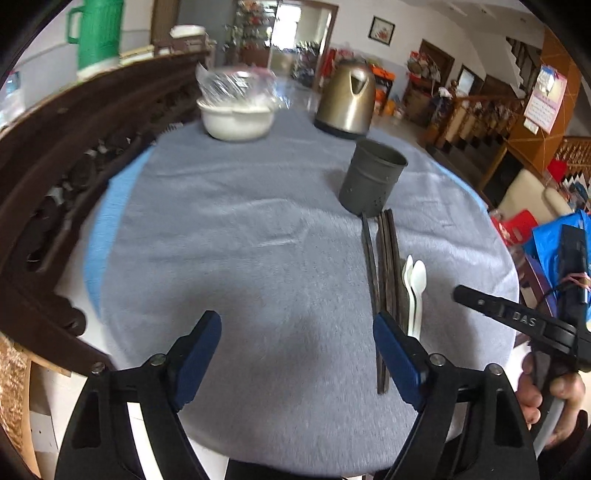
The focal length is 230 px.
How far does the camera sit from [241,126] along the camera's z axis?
403mm

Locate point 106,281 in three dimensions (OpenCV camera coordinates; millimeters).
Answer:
(-211, 32, 190)

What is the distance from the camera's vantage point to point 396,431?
0.150 meters

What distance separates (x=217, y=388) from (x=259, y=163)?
13.69 inches

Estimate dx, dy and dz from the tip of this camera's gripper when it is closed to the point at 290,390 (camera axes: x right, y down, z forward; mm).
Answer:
(-3, 84, 40)

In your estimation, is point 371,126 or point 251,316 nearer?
point 251,316

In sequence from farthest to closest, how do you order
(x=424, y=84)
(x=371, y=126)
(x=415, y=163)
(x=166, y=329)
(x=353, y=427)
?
(x=424, y=84) → (x=371, y=126) → (x=415, y=163) → (x=166, y=329) → (x=353, y=427)

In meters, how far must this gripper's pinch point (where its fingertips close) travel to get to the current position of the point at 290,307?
0.093

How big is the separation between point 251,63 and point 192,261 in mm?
4480

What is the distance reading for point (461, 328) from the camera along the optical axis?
233mm

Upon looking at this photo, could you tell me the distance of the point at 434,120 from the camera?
7.619 ft

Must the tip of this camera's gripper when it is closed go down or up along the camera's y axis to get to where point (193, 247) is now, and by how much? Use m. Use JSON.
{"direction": "up", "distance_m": 0.042}

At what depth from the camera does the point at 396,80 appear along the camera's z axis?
326.1 centimetres

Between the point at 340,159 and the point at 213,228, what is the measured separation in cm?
31.0

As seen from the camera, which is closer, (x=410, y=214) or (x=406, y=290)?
(x=406, y=290)

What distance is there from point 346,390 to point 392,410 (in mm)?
56

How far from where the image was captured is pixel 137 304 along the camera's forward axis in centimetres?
18.7

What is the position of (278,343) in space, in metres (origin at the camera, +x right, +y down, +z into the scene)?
(-0.015, 0.083, 0.197)

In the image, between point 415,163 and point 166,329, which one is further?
point 415,163

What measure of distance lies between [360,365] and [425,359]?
14.5 centimetres

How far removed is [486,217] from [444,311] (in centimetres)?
37.8

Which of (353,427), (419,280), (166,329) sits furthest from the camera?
(419,280)

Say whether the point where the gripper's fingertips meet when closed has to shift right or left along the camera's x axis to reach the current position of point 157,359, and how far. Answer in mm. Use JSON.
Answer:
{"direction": "left", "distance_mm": 49}

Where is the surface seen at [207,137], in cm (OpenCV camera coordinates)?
(-18.7, -25.1, 42.1)

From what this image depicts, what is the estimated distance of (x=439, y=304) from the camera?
0.829ft

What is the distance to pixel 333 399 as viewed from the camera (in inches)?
6.67

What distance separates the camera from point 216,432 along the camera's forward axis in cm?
13.8
